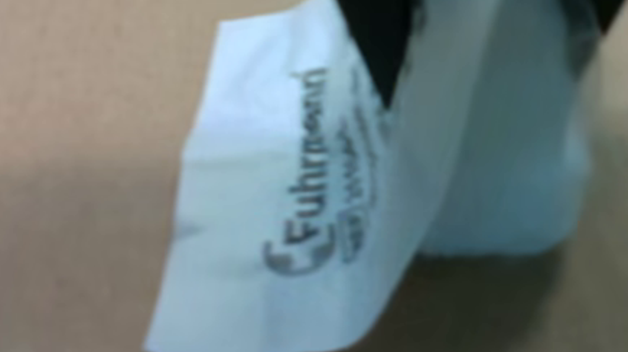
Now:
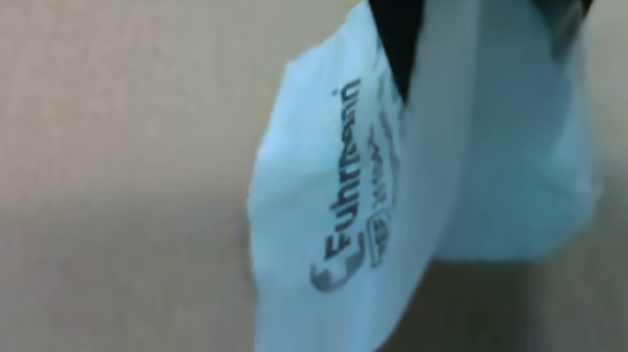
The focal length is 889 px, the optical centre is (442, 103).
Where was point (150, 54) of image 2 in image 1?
[111, 32]
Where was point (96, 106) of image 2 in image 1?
[46, 84]
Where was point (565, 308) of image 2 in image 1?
[562, 304]
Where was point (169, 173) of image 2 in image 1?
[121, 155]
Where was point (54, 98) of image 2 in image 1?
[0, 76]
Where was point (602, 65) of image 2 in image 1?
[605, 50]
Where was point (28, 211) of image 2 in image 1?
out of view
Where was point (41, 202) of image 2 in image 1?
out of view
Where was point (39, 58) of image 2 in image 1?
out of view
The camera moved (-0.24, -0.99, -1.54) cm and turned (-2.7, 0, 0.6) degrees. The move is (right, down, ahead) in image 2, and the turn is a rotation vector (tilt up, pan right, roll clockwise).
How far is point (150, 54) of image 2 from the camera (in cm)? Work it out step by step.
Same point in image 1: (111, 32)
Lens distortion: small
Without the rotation = (111, 32) rotated by (2.7, 0, -0.6) degrees = (108, -7)
Parallax in y = -7 - 54 = -61 px
Pixels from centre = -7 - 103 = -110 px
Depth = (focal length · move down - pixels from centre · move ahead) / parallax = (889 · (-0.99) - (-110) · (-1.54)) / (-61) = (-880.11 - 169.4) / (-61) = -1049.51 / (-61) = 17.2 cm
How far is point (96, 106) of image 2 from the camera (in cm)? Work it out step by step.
Same point in image 1: (46, 84)
Lens distortion: small
Without the rotation = (46, 84) rotated by (2.7, 0, -0.6) degrees = (45, 46)
Parallax in y = 46 - 106 = -60 px
Pixels from centre = 46 - 103 = -57 px
Depth = (focal length · move down - pixels from centre · move ahead) / parallax = (889 · (-0.99) - (-57) · (-1.54)) / (-60) = (-880.11 - 87.78) / (-60) = -967.89 / (-60) = 16.1 cm
